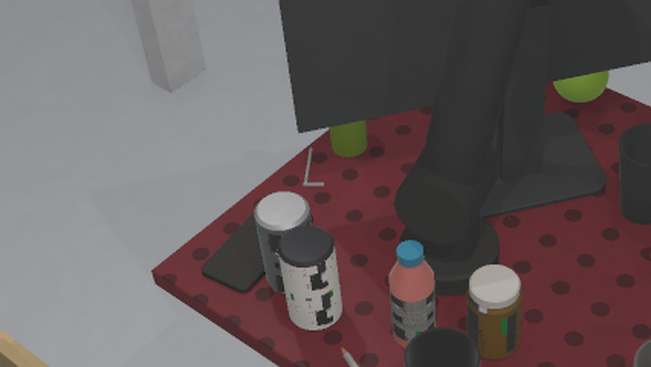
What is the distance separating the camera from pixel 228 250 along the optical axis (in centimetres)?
146.9

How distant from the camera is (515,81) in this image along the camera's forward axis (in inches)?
55.24

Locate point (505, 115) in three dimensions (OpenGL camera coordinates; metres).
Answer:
(0.229, 0.087, -1.436)

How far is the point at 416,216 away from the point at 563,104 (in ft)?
1.378

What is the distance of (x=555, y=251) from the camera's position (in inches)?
56.08

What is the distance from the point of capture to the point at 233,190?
2.960 meters

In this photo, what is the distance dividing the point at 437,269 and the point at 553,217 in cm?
19.8

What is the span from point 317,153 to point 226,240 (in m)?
0.205

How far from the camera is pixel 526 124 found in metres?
1.455

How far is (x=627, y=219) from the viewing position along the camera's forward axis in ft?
4.767

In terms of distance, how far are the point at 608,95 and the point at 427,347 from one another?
23.55 inches

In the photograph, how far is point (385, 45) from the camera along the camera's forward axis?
53.49 inches

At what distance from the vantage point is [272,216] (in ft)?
4.407

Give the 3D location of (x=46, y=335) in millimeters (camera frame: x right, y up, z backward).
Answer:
(-650, -355, -2654)
